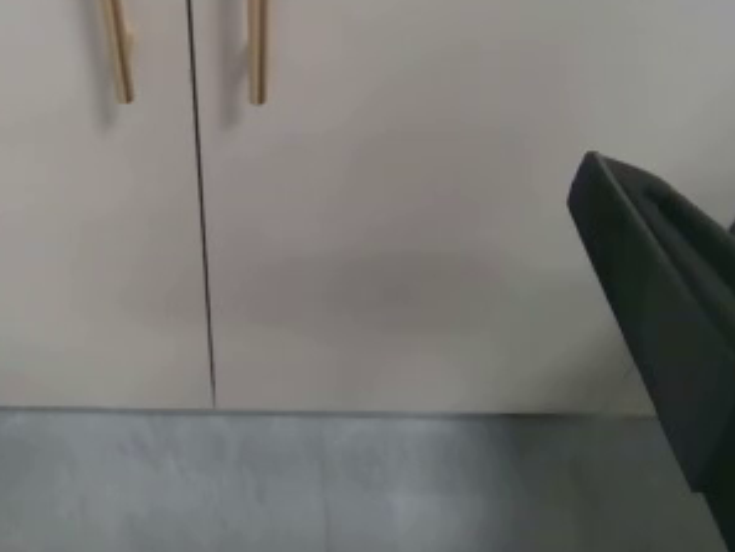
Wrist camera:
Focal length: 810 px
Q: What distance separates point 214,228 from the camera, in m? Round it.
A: 0.54 m
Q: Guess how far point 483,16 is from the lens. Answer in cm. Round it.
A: 43 cm
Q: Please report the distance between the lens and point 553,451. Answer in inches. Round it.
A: 37 in
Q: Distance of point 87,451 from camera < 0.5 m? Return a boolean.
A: false
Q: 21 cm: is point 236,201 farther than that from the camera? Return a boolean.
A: true
